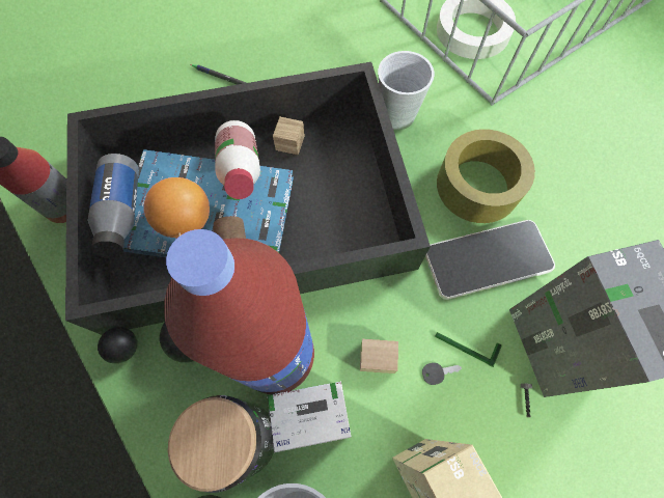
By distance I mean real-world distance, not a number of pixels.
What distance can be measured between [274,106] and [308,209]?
0.145m

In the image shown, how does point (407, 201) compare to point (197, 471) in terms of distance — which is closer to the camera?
point (197, 471)

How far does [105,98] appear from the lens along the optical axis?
0.644 metres

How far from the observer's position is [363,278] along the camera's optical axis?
1.739ft

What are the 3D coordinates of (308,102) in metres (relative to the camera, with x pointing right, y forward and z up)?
(-0.031, 0.595, 0.196)

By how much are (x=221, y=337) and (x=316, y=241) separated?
30.9cm

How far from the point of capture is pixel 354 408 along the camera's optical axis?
486 mm

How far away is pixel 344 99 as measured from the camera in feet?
1.985

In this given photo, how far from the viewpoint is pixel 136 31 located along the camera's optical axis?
0.692 meters

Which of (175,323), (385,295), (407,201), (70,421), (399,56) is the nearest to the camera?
(175,323)

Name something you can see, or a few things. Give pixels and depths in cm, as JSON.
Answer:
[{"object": "phone", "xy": [489, 259], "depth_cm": 53.9}, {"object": "bottle", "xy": [238, 310], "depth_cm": 24.7}]

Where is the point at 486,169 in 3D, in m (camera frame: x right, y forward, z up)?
(0.205, 0.596, 0.106)

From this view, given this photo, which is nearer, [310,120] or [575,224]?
[575,224]

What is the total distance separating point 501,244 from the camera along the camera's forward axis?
1.794 ft

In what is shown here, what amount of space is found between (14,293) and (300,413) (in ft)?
3.236

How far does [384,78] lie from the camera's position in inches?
22.96

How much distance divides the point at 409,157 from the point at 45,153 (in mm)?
496

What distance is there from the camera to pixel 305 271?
0.465 metres
